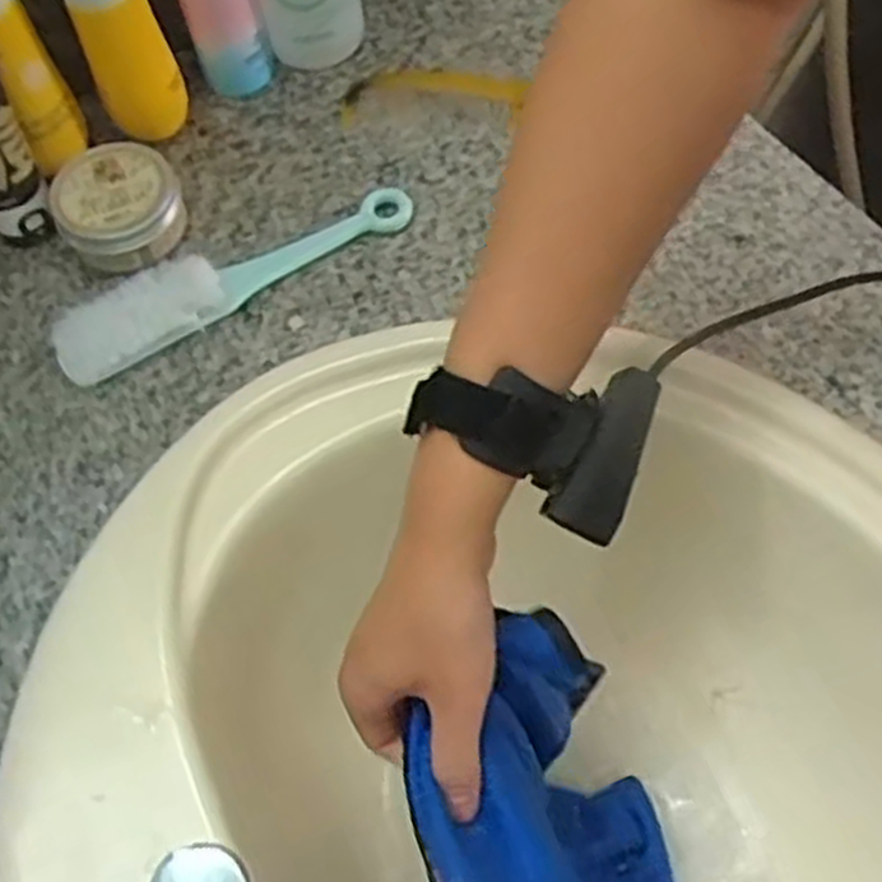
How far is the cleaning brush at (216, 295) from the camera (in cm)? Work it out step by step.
Edges: (56, 362), (400, 189)
Physical span across the view ≈ 21.0 cm
Span in the image = √((400 − 56)² + (362 − 189)²) = 385 px
Focal length ≈ 990 px
Distance from the camera = focal length × physical span / span in the image = 990 × 21.0 / 385 = 54.0 cm
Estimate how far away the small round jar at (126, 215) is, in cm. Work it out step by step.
Edges: (49, 207), (186, 207)
Physical span across the view ≈ 7.7 cm
Span in the image = 186 − 49 = 137 px
Distance from the camera = focal length × physical span / span in the image = 990 × 7.7 / 137 = 55.6 cm
